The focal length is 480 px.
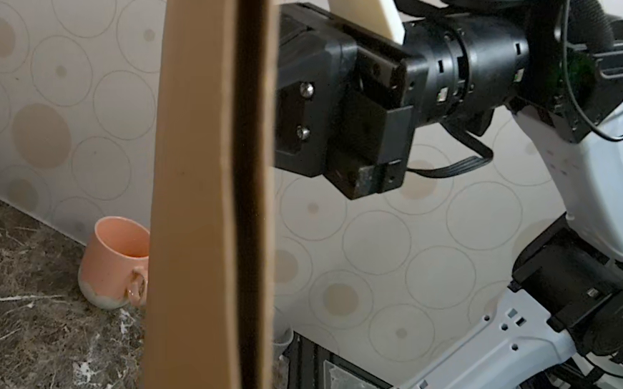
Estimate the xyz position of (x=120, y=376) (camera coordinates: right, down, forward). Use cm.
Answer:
(-23.4, 20.7, 56.2)

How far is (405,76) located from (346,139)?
0.043m

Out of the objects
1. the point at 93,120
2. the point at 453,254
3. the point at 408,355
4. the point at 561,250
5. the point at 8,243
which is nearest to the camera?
the point at 561,250

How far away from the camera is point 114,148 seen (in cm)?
73.8

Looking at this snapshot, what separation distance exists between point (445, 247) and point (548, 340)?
309mm

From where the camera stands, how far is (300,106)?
232mm

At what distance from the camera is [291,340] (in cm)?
80.7

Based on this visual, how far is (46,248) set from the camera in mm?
664

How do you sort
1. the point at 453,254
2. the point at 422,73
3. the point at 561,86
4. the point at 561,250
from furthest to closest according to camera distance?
the point at 453,254
the point at 561,250
the point at 561,86
the point at 422,73

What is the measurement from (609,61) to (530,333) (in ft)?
0.898

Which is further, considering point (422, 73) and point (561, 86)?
point (561, 86)

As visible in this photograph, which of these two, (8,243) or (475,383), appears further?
(8,243)

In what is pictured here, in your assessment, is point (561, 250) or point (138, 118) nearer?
point (561, 250)

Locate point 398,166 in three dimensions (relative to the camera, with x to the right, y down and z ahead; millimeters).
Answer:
(39, -13, 239)

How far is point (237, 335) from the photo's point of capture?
72 millimetres

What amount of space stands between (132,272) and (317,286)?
12.65 inches

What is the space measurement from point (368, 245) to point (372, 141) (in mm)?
572

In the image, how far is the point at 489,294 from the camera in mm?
813

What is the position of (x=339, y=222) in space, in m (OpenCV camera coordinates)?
(0.037, 0.039, 0.777)

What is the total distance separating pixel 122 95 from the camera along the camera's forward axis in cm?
71.0

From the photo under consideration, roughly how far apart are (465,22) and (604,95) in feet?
0.295

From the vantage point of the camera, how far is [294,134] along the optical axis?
242 mm

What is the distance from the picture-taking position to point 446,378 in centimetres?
50.4
